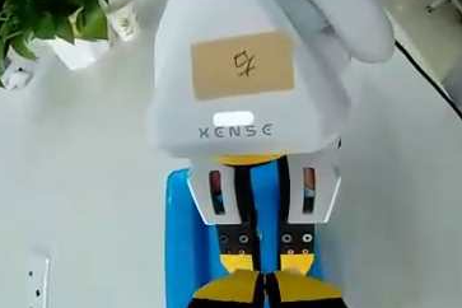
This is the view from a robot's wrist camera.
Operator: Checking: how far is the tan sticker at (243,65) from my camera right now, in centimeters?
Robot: It's roughly 6.3 cm from the lens.
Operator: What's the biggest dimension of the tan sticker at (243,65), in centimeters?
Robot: Roughly 2.5 cm.
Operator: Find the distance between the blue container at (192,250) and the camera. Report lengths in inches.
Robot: Looks like 9.5 in.
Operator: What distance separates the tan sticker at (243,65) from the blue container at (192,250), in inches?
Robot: 8.7 in
